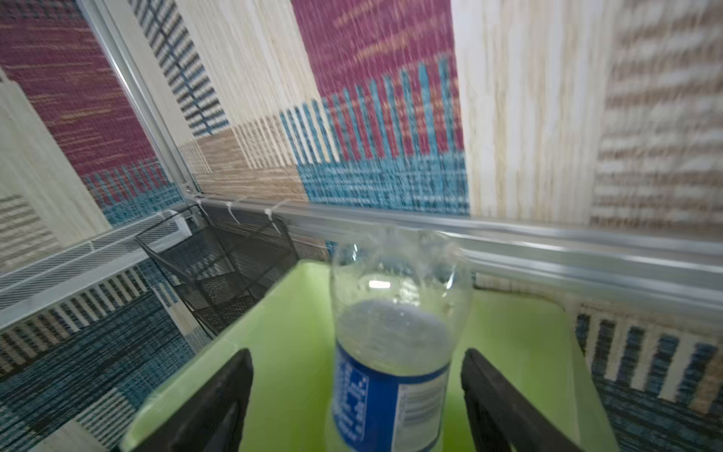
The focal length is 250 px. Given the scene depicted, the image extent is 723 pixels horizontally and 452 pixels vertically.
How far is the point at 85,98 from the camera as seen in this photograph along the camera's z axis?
477 mm

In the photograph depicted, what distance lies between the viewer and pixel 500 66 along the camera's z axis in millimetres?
153

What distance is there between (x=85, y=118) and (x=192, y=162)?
18.3 centimetres

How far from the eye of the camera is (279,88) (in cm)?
27.7

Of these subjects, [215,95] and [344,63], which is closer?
[344,63]

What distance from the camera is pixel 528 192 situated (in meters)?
0.178

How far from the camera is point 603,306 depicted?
18.5 cm

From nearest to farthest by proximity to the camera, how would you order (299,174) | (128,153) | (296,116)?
1. (296,116)
2. (299,174)
3. (128,153)

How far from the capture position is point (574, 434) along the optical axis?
139mm

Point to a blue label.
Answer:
(380, 407)

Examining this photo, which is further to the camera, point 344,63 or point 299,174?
point 299,174

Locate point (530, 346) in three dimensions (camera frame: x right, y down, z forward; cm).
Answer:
(13.5, 9.0, 19.9)

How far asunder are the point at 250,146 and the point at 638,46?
0.385 m

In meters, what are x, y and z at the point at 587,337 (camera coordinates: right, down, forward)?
(0.183, 0.086, 0.203)

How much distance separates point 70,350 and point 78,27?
567 millimetres

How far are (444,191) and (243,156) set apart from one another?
32.1 cm

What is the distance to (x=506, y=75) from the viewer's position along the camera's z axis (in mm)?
153

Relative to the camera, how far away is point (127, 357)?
21.98 inches
